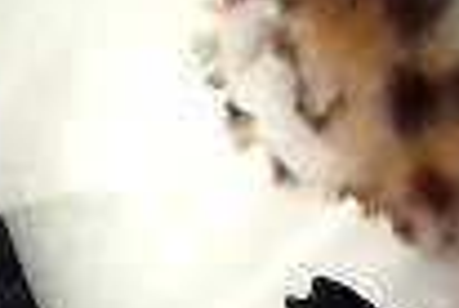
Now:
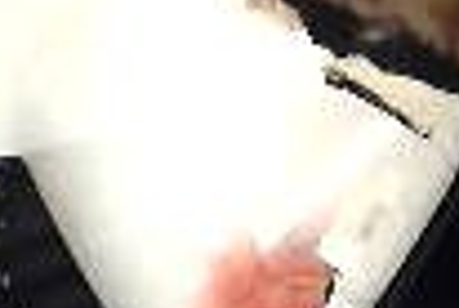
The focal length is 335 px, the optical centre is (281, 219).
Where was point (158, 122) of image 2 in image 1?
[121, 222]
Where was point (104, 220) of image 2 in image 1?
[74, 298]
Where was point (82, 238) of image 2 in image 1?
[55, 307]
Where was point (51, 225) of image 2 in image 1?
[26, 289]
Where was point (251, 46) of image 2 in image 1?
[210, 169]
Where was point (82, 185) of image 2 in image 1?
[55, 257]
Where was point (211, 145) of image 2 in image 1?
[169, 261]
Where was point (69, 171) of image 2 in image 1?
[44, 239]
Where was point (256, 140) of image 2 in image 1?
[211, 269]
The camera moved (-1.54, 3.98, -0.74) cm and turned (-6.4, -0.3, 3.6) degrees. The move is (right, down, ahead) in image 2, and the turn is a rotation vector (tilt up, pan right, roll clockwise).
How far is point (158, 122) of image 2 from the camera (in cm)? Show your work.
Match in image 1: (121, 222)
Lens distortion: too large to triangulate
Estimated depth ≈ 16.9 cm
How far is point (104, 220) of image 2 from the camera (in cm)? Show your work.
Match in image 1: (74, 298)
Lens distortion: too large to triangulate
Estimated depth ≈ 22.5 cm
